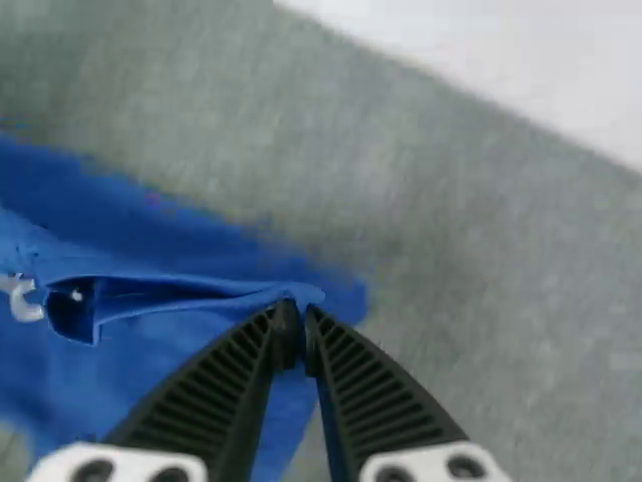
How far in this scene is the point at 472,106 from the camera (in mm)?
366

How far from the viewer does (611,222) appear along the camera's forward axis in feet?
1.26

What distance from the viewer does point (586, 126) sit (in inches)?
15.14

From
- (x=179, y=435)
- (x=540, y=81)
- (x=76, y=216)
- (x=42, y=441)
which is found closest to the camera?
(x=179, y=435)

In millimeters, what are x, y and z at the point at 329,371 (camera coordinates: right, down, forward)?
(0, 30, 104)

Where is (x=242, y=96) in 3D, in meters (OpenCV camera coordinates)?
(-0.061, -0.100, 0.312)

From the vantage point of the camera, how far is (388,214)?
12.86 inches

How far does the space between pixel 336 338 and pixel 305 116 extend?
0.766ft

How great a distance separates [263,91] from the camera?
1.041 ft

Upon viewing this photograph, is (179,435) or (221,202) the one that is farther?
(221,202)

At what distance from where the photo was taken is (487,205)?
35.2cm

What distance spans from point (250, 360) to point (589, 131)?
0.39 meters

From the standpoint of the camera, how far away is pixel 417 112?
35.0cm

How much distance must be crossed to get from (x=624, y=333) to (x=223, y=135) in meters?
0.35

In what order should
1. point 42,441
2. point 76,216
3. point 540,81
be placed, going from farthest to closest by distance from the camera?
point 540,81 → point 76,216 → point 42,441

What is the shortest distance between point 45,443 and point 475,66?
37.6 centimetres

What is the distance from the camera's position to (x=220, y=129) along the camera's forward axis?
30.4 centimetres

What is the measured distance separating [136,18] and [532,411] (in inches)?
15.26

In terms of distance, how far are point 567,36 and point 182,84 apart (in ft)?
0.85

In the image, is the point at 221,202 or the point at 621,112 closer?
the point at 221,202

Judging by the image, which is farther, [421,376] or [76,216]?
[421,376]

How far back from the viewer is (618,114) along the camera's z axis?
0.36 metres

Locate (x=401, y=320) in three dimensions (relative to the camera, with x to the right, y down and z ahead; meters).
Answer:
(0.049, 0.055, 0.314)
